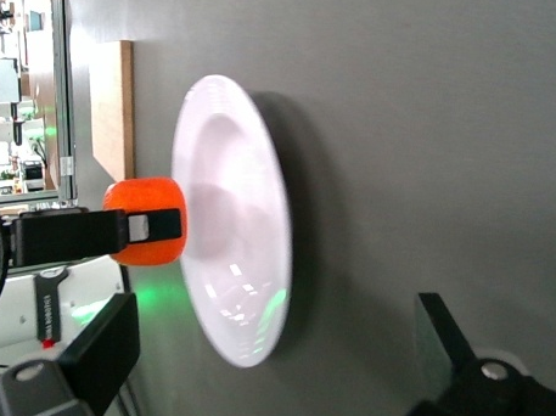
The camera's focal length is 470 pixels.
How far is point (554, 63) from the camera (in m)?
0.171
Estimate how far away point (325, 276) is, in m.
0.302
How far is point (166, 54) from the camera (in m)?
0.572
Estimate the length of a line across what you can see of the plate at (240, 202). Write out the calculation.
Actual size ≈ 20.6 cm
Edges: (219, 76), (248, 366)
Size in the image = √((248 − 219)² + (366 − 76)²) = 291 px
